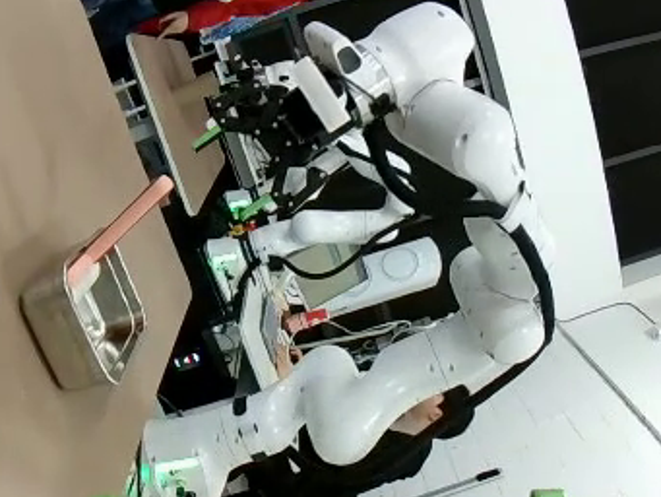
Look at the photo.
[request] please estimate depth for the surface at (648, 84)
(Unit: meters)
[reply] 4.77 meters.
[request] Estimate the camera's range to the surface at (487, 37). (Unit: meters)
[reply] 4.56 meters.
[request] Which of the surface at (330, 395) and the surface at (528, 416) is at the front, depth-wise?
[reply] The surface at (330, 395).
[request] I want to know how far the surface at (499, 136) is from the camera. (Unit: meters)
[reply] 0.77 meters.
